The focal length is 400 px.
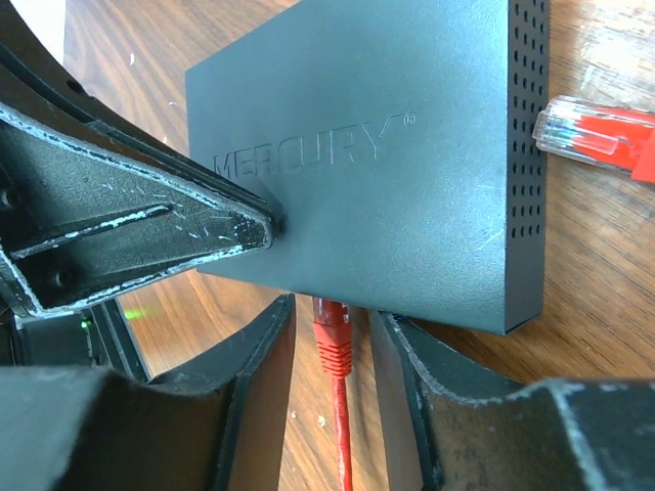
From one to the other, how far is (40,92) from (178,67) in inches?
5.79

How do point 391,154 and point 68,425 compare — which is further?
point 391,154

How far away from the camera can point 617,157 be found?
84 millimetres

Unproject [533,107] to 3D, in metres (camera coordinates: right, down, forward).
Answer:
(0.048, -0.035, 0.098)

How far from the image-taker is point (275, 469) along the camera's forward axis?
0.339ft

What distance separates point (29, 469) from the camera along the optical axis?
29 millimetres

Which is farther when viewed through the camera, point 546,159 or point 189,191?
point 189,191

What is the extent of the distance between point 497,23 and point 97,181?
0.120 meters

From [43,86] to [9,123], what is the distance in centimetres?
2.3

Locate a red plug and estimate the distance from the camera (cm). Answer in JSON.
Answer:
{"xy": [331, 329], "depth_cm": 15.0}

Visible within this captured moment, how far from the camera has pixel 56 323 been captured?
402 millimetres

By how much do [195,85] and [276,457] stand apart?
16.1 cm

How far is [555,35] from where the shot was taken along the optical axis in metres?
0.101

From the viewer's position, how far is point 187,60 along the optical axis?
9.63 inches

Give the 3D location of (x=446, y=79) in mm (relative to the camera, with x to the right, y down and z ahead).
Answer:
(27, -42, 96)

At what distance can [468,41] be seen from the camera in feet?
0.301

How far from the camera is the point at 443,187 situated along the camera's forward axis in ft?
0.328

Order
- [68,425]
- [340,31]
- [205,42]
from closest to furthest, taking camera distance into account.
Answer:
[68,425], [340,31], [205,42]
